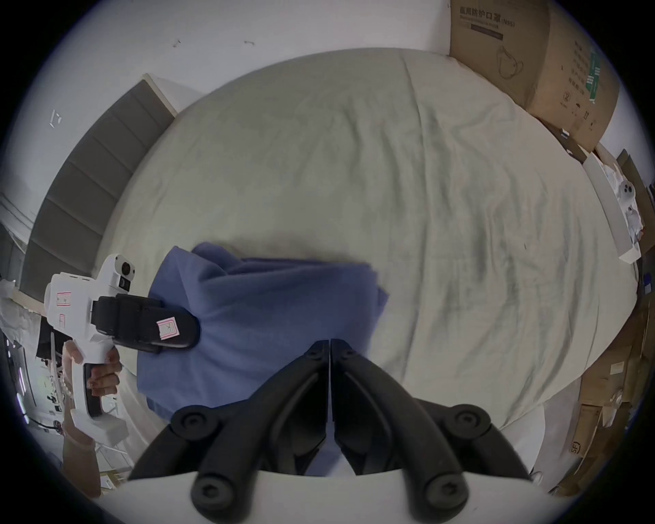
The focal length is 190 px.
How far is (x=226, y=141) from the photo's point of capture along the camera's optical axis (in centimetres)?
30.2

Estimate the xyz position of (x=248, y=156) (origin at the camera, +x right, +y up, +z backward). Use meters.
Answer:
(-0.124, 0.168, -0.261)

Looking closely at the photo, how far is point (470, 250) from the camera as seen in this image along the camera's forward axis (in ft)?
0.502

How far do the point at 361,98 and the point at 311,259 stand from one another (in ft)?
1.057

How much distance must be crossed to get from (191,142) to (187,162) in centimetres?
11.1

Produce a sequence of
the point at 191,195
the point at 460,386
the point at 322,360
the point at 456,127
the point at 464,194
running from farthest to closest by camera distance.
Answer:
the point at 191,195, the point at 456,127, the point at 464,194, the point at 460,386, the point at 322,360

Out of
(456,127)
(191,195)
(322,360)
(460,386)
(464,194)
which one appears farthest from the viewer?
(191,195)

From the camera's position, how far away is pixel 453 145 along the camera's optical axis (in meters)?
0.198

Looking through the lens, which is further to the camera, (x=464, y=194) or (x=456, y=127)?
(x=456, y=127)

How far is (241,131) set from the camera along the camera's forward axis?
0.303m

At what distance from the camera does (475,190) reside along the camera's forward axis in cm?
17.2

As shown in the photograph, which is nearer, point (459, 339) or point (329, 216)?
point (459, 339)

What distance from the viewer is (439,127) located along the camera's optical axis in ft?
0.698

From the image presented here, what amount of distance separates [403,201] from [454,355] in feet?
0.501

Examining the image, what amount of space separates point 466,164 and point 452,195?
0.218ft

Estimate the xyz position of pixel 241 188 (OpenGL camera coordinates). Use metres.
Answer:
(-0.117, 0.102, -0.237)

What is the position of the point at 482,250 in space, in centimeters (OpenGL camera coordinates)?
(15.1, 1.1, -15.0)

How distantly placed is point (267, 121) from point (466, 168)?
1.118ft

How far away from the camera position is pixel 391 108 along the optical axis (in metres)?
0.244

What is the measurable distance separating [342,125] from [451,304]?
0.274m

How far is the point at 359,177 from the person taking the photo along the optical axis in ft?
0.664

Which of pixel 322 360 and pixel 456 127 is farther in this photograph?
pixel 456 127

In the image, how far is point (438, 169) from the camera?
0.618 feet
